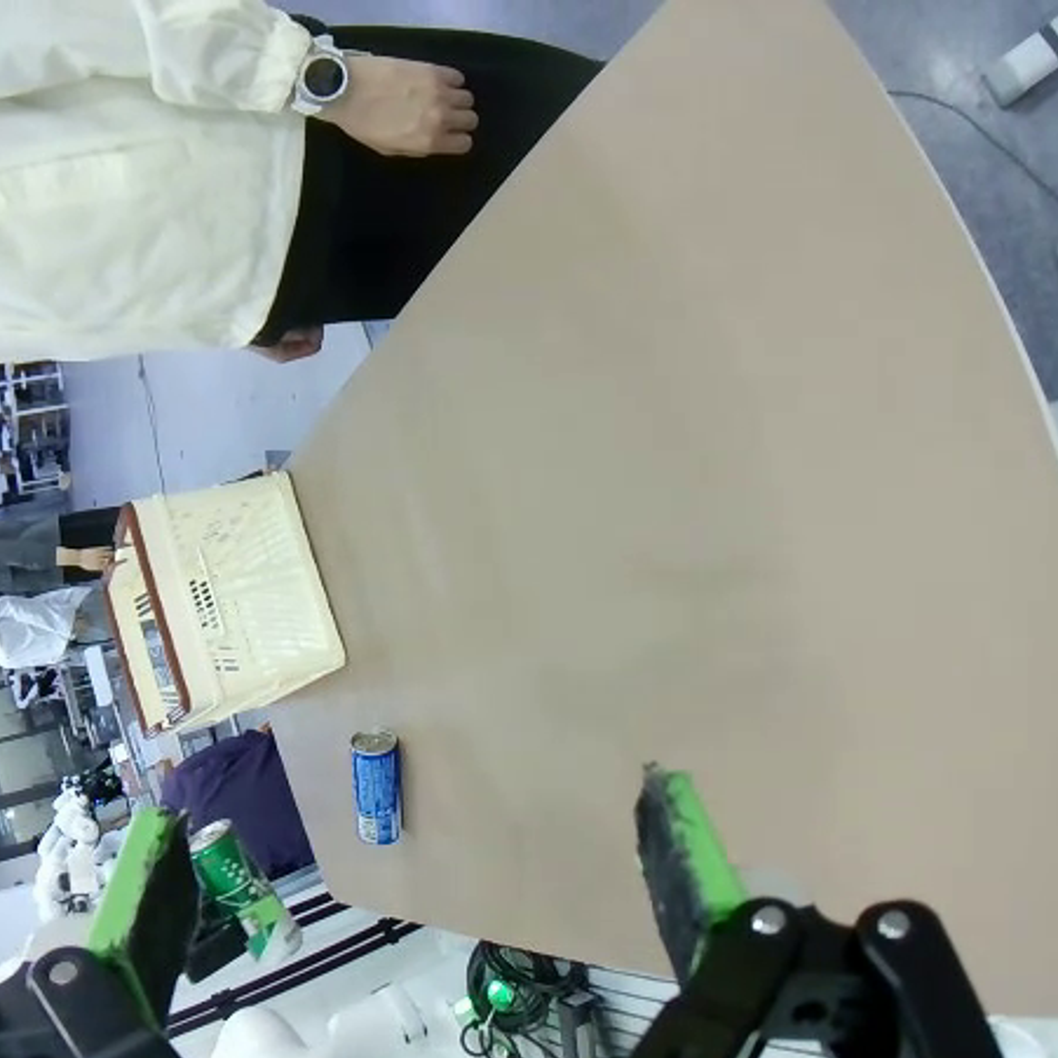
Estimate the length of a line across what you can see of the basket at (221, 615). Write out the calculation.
Physical size ≈ 26.8 cm
Edges: (182, 493), (250, 710)
Size in pixels = sqrt((250 - 182)^2 + (710 - 493)^2) = 227 px
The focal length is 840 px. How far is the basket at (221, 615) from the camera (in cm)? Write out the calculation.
Depth = focal length * physical size / size in pixels = 840 * 26.8 / 227 = 99.2 cm
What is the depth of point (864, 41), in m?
1.101
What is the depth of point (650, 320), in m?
0.486
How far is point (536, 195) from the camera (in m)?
0.545
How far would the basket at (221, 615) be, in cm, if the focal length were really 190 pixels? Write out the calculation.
Depth = focal length * physical size / size in pixels = 190 * 26.8 / 227 = 22.4 cm
